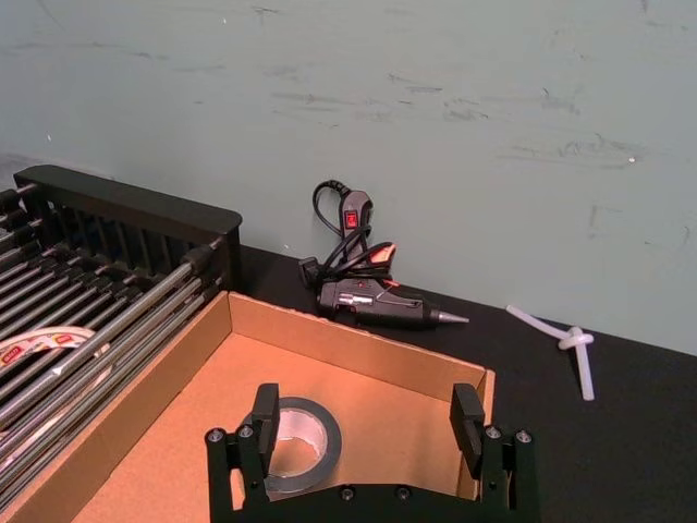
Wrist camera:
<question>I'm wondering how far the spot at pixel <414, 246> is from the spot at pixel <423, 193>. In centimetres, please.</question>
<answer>approximately 5.3 cm</answer>
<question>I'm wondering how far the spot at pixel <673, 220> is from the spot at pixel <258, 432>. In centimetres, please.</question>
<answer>approximately 31.5 cm</answer>
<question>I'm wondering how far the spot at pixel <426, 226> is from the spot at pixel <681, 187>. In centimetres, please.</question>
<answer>approximately 18.0 cm</answer>
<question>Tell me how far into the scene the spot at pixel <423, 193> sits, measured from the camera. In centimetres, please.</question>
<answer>approximately 35.5 cm</answer>
